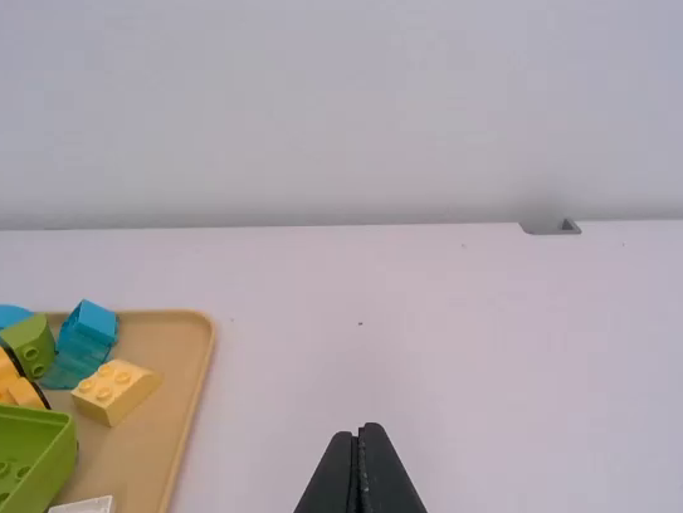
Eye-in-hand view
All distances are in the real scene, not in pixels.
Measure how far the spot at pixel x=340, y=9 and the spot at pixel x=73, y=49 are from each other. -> 0.264 m
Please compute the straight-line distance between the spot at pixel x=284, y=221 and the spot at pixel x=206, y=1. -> 0.239 m
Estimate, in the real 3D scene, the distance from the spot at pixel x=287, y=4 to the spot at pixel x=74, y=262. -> 0.329 m
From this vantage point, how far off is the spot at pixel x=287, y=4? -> 0.476 m
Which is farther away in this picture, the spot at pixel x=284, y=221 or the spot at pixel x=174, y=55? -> the spot at pixel x=284, y=221
